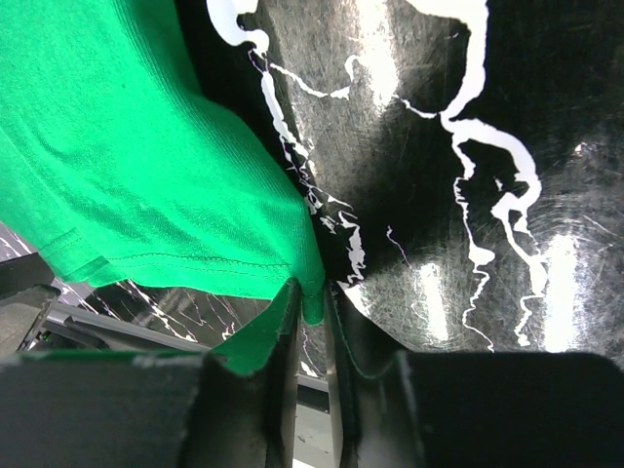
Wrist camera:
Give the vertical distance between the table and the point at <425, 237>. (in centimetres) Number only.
0.0
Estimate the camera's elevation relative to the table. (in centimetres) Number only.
8.6
